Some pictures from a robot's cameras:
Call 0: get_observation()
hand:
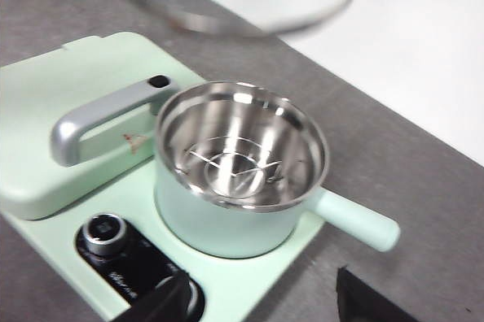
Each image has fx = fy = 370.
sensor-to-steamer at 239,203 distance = 11.1 in.
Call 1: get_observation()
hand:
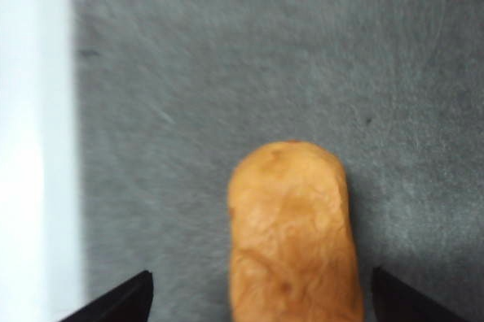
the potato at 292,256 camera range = 4.9 in.
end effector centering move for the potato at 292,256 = Right by 0.4 in and up by 0.3 in.
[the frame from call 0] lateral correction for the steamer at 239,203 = Left.
